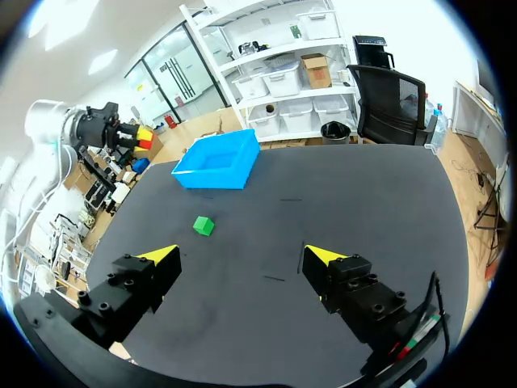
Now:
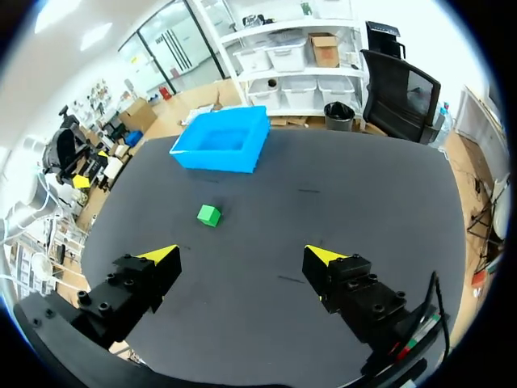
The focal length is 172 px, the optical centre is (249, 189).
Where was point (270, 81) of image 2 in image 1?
[268, 106]
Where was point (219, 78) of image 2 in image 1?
[222, 107]
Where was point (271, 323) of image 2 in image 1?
[256, 323]
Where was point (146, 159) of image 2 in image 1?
[150, 181]
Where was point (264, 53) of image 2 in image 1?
[260, 80]
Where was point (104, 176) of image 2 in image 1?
[112, 200]
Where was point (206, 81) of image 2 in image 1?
[209, 109]
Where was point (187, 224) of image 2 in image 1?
[183, 234]
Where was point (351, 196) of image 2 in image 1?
[333, 200]
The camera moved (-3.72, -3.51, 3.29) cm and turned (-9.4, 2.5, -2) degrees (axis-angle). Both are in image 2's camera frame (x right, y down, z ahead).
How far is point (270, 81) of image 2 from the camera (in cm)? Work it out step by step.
In image 1: (268, 106)
Lens distortion: too large to triangulate
Depth ≈ 120.1 cm
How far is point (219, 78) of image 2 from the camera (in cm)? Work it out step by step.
In image 1: (222, 107)
Lens distortion: too large to triangulate
Depth ≈ 305.5 cm
